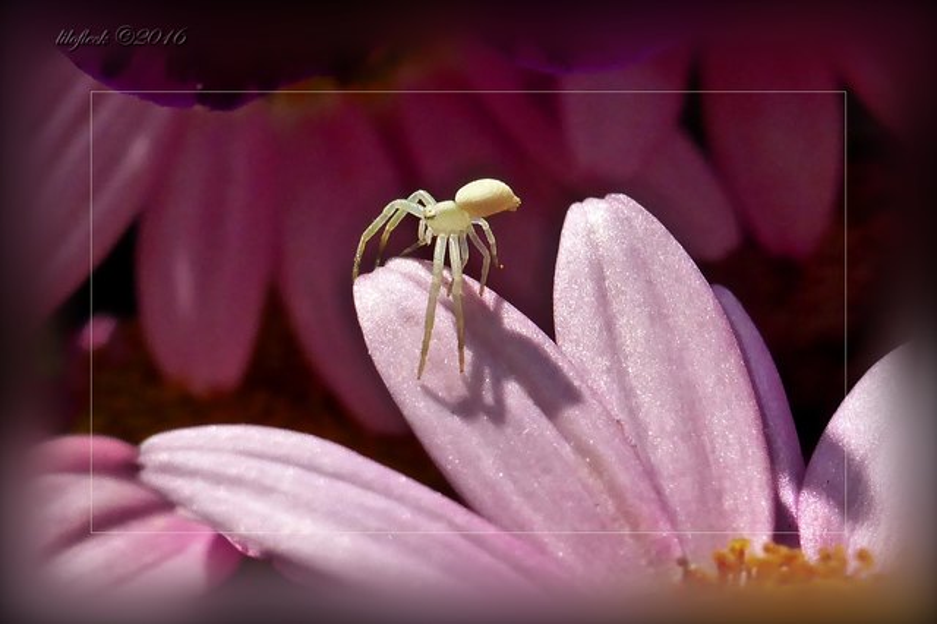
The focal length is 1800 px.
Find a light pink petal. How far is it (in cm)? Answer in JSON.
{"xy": [334, 513], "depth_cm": 7.7}
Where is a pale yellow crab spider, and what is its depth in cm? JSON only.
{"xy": [447, 236], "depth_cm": 7.8}
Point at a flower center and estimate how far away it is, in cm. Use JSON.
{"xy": [781, 567], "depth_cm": 7.6}
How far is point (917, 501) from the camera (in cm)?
7.9
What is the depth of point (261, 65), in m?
0.08
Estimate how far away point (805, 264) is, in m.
0.08
